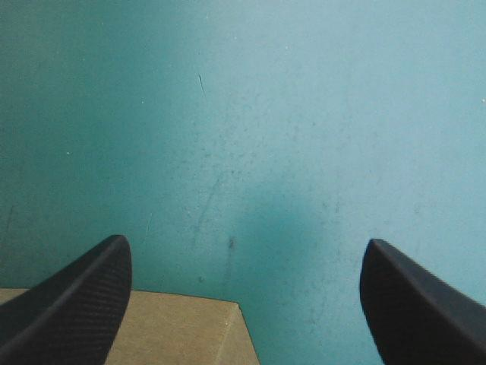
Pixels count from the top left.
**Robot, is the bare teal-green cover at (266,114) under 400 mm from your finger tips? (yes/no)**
yes

